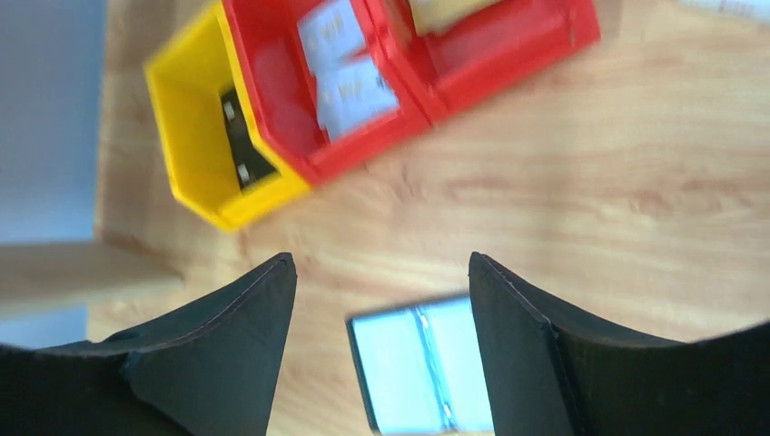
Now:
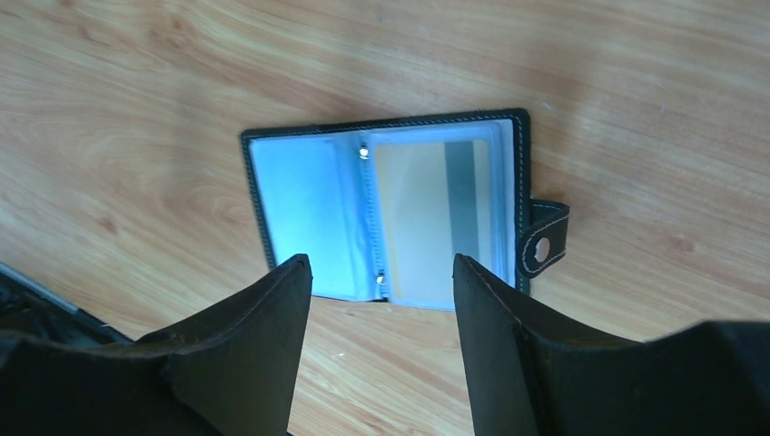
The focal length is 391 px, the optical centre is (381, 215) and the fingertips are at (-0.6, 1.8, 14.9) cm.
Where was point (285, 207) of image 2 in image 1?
[379, 364]
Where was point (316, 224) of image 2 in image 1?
[399, 372]
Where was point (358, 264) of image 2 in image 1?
[429, 396]
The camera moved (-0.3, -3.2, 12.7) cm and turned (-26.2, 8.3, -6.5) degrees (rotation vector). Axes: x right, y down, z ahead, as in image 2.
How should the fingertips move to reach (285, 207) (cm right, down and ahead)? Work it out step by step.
Match in image 1: (379, 364)
Lens distortion: small
With the camera's turn undone = (379, 364) rotated by (26.2, -8.3, 6.5) degrees = (317, 175)
Disparity in x = 317 - 285 = 32 px
Pixels from centre = 317 - 381 = -64 px
Depth = (focal length × move right - pixels from centre × move ahead) / disparity = (391 × (-0.3) - (-64) × 12.7) / 32 = (-117.3 - (-812.8)) / 32 = 695.5 / 32 = 21.7 cm
Right of the camera = (x - centre x) × depth / focal length = (285 - 381) × 21.7 / 391 = -5.3 cm
Down from the camera = (y - centre y) × depth / focal length = (207 - 215) × 21.7 / 391 = -0.4 cm
Offset = (right, down, depth) - fingertips = (-5.3, -0.4, 21.7) - (-0.6, 1.8, 14.9) = (-4.7, -2.2, 6.8) cm
If I closed now, would that point be between the fingertips? no
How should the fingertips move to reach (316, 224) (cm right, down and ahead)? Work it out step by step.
Match in image 1: (399, 372)
Lens distortion: small
With the camera's turn undone = (399, 372) rotated by (26.2, -8.3, 6.5) degrees = (335, 184)
Disparity in y = 184 - 224 = -40 px
Pixels from centre = 184 - 215 = -31 px
Depth = (focal length × move down - pixels from centre × move ahead) / disparity = (391 × (-3.2) - (-31) × 12.7) / (-40) = (-1251.2 - (-393.7)) / (-40) = -857.5 / (-40) = 21.4 cm
Right of the camera = (x - centre x) × depth / focal length = (316 - 381) × 21.4 / 391 = -3.6 cm
Down from the camera = (y - centre y) × depth / focal length = (224 - 215) × 21.4 / 391 = 0.5 cm
Offset = (right, down, depth) - fingertips = (-3.6, 0.5, 21.4) - (-0.6, 1.8, 14.9) = (-3.0, -1.3, 6.5) cm
If I closed now, would that point be between the fingertips? no
